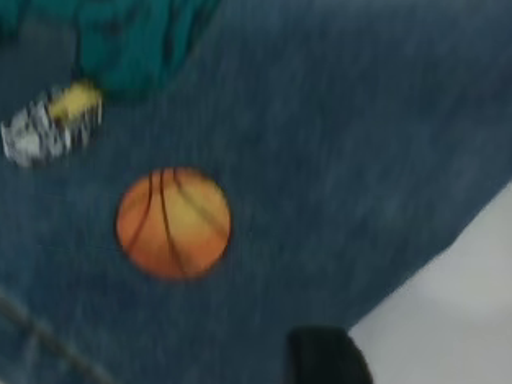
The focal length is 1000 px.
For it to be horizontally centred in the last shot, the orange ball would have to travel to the right.
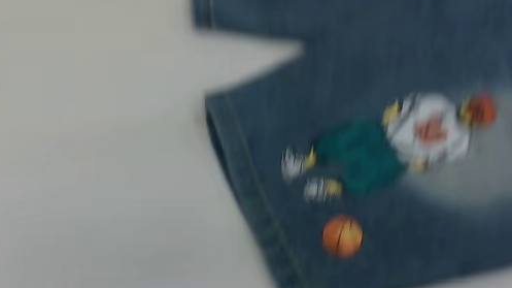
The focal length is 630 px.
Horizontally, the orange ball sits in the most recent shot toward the right.
